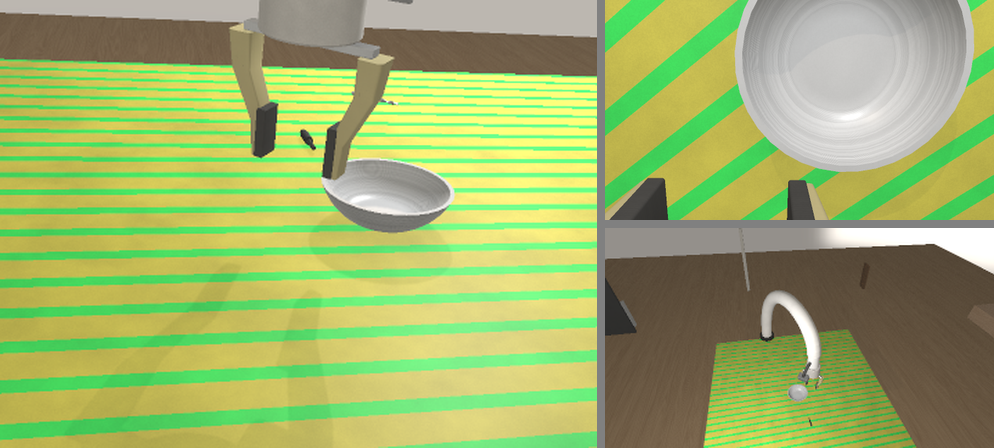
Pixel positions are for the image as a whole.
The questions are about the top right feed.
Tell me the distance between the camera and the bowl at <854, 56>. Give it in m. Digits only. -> 0.148
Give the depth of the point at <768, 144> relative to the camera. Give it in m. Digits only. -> 0.158
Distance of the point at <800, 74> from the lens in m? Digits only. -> 0.148
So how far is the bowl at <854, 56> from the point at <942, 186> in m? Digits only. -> 0.089
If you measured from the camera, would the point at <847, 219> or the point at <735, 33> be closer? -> point at <735, 33>
